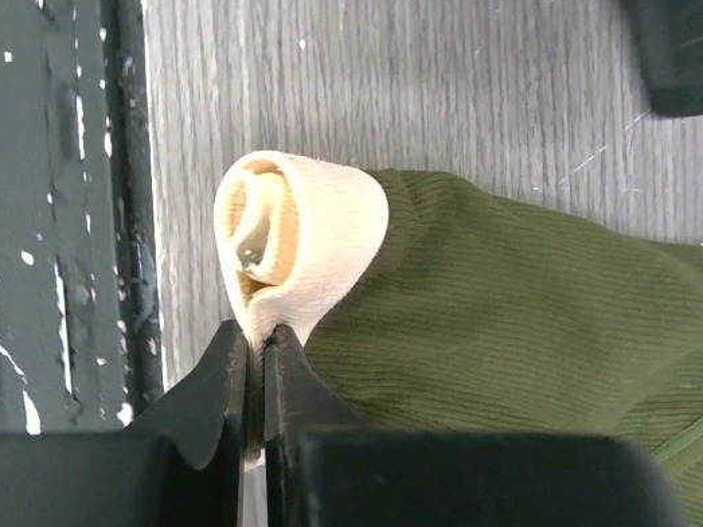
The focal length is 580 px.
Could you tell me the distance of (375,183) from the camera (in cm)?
15.9

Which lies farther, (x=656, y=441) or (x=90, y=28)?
(x=656, y=441)

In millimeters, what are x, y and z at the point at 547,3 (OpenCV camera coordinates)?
(58, -79, 185)

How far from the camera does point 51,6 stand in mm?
160

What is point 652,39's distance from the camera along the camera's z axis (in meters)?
0.10

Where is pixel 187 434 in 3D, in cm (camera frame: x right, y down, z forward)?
(-2.3, 2.4, 7.7)

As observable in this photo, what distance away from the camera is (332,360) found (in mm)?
168

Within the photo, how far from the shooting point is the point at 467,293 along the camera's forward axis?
0.575 feet

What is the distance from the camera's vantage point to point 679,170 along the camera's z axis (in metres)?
0.20

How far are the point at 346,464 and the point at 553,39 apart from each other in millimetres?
182

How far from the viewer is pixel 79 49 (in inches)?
6.36

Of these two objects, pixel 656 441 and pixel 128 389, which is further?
pixel 656 441

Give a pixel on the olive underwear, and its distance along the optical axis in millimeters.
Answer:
[538, 300], 178 millimeters

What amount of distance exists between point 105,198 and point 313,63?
7.4cm

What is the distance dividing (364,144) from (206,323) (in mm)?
73

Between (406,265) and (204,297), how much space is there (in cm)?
6.1

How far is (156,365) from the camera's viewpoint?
17.3cm
